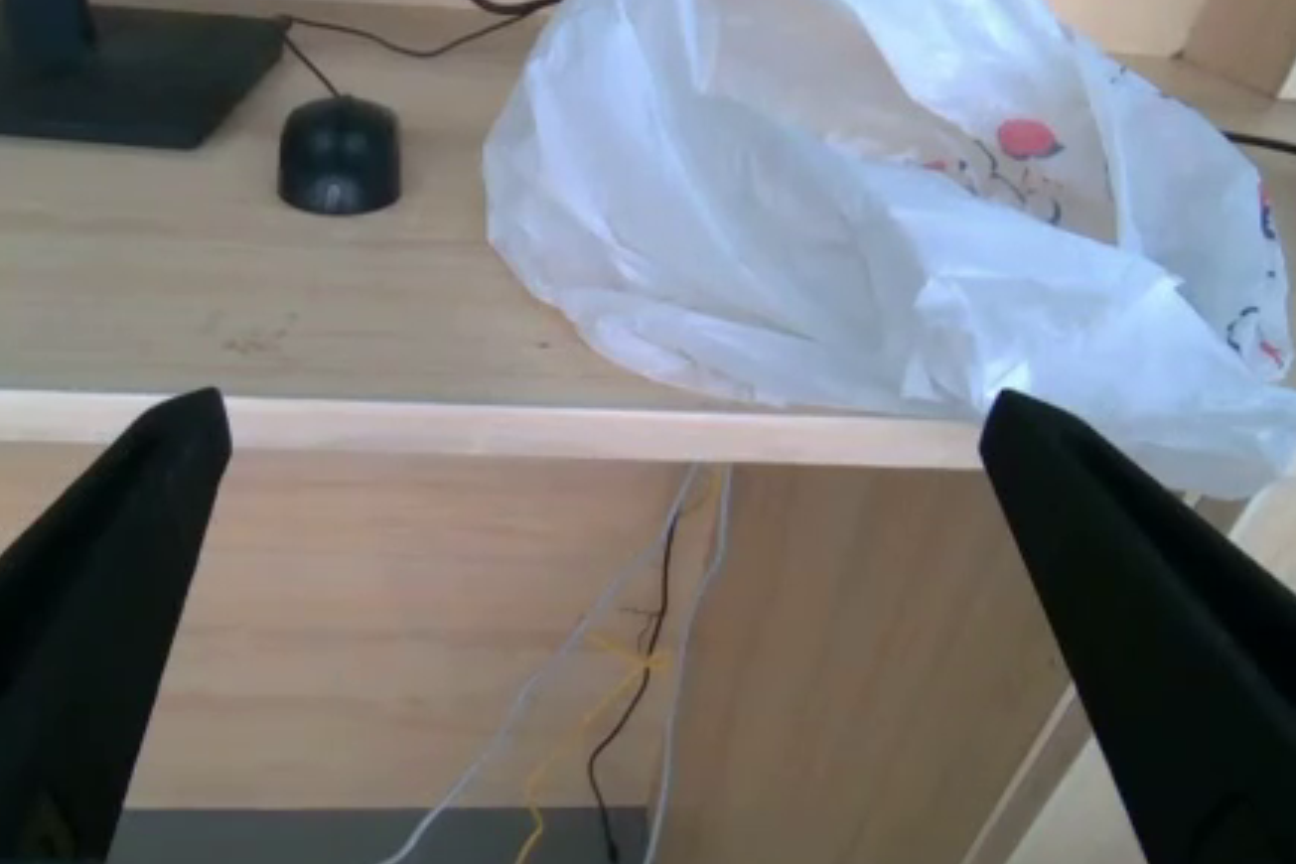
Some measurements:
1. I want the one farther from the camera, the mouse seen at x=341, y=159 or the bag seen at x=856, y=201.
the mouse
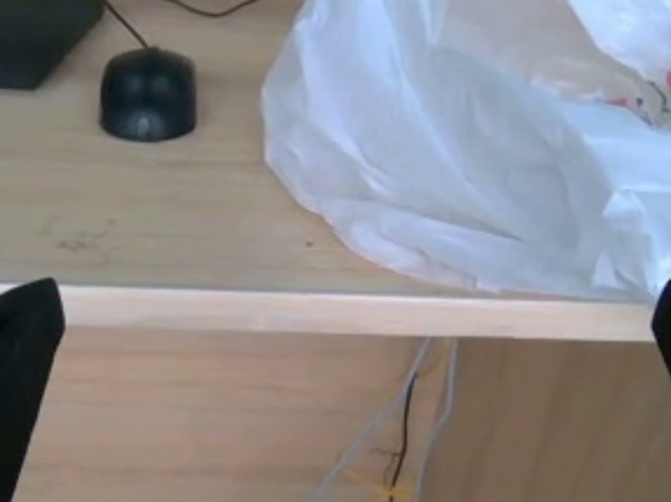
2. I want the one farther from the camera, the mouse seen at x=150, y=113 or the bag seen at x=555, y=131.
the mouse
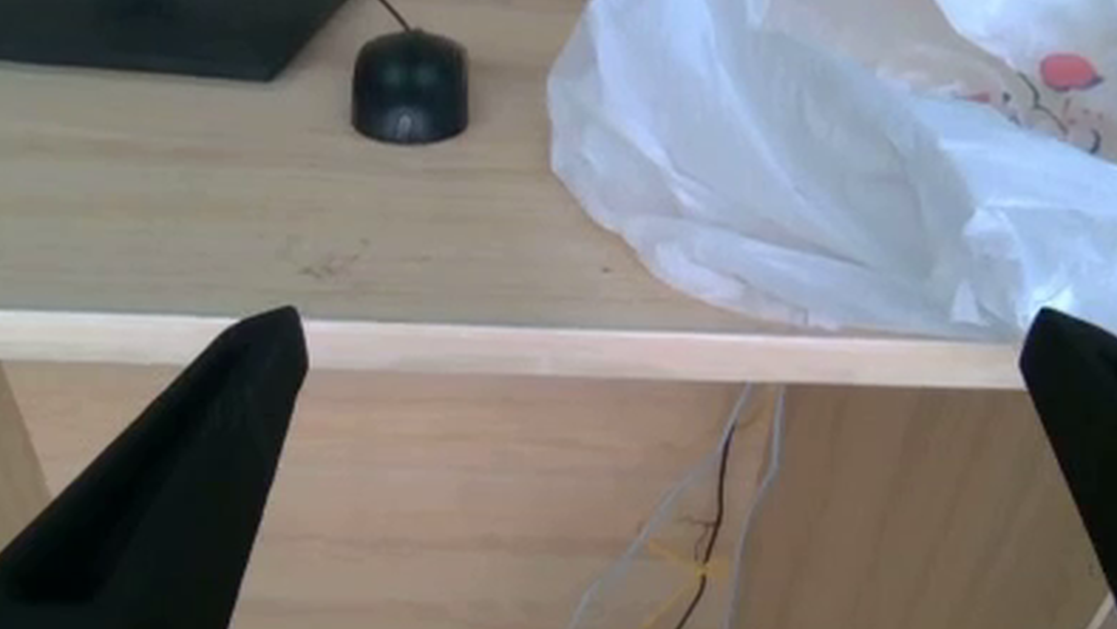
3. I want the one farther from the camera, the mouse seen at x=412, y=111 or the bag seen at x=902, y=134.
the mouse
